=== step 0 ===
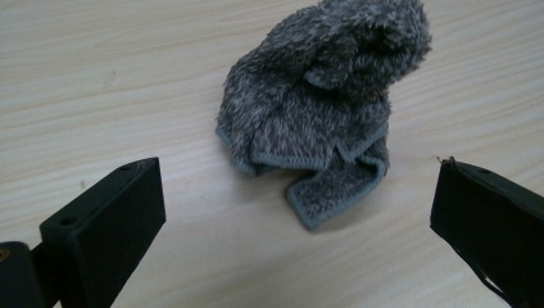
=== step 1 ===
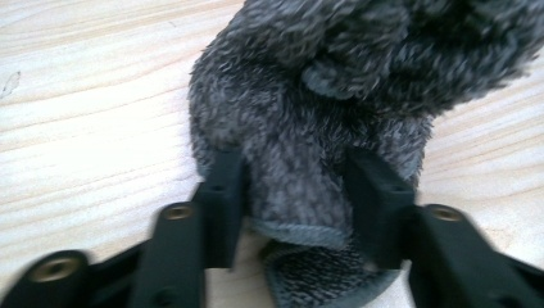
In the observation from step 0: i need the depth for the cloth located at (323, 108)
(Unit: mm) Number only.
146

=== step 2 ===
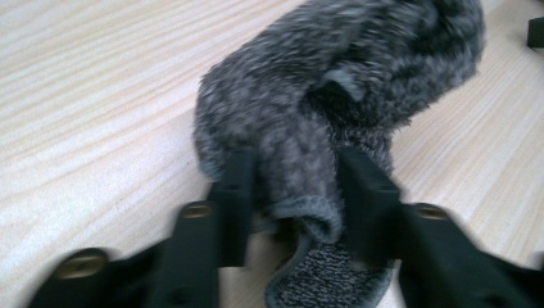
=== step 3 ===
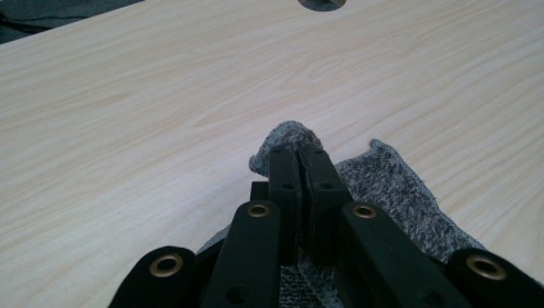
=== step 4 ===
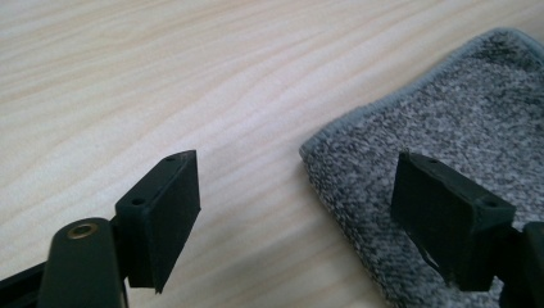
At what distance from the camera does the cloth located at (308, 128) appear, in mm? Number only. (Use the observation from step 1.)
94

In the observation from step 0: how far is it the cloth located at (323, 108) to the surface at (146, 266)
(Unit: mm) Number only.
124

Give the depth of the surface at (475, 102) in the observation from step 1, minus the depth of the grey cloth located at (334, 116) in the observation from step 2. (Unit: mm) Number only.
36

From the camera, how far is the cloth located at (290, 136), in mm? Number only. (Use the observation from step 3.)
112

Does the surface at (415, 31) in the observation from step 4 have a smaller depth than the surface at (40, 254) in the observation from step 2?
No.

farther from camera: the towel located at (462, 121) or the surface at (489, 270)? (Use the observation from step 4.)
towel located at (462, 121)

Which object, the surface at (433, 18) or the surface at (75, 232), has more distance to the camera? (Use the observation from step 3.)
surface at (433, 18)

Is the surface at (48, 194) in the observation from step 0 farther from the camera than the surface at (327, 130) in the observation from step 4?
Yes.

